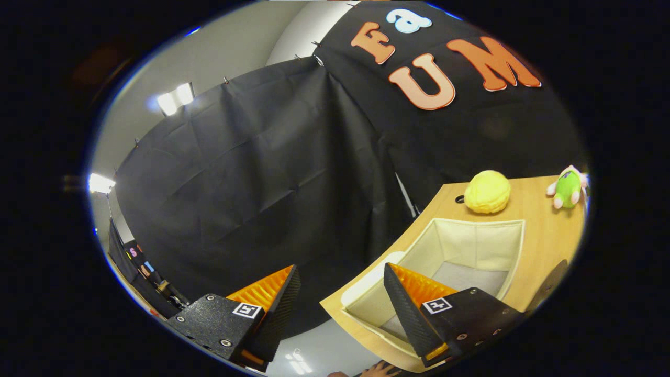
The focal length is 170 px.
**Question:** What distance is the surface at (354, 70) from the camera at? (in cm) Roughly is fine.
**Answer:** 80cm

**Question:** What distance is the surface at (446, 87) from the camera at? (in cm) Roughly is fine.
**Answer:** 49cm

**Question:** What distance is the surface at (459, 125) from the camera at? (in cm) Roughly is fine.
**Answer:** 57cm

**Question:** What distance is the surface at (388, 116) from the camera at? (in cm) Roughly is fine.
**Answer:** 88cm

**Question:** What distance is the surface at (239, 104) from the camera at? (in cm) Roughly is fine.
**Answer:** 67cm

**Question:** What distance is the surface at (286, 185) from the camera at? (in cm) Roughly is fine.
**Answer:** 78cm

